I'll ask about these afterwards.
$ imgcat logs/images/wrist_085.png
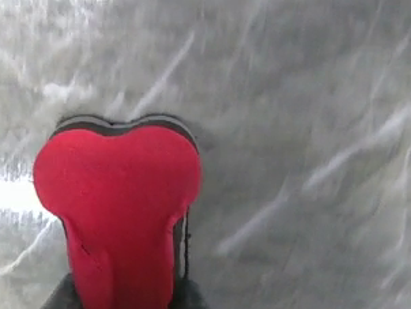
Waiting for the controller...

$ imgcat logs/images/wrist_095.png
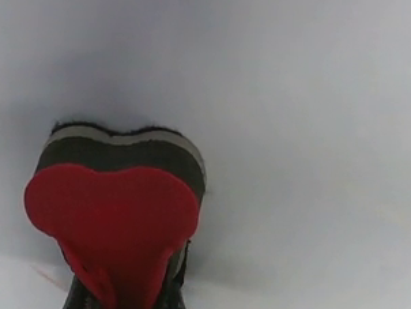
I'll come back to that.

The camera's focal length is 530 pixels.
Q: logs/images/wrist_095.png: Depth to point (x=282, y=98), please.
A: 11.6cm
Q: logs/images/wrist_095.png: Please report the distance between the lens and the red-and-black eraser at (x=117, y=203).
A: 11.0cm
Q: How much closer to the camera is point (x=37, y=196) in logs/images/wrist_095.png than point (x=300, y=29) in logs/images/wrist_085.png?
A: 2.4cm
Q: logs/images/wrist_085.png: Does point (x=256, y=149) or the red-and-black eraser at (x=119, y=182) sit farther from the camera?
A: point (x=256, y=149)
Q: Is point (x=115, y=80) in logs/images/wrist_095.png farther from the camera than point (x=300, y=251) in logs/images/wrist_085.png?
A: no
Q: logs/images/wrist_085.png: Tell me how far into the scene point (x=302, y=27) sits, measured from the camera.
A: 13.5cm
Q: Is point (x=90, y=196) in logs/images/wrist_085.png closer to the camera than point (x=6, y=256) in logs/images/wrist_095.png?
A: yes
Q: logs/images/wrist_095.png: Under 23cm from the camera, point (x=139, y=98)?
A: yes
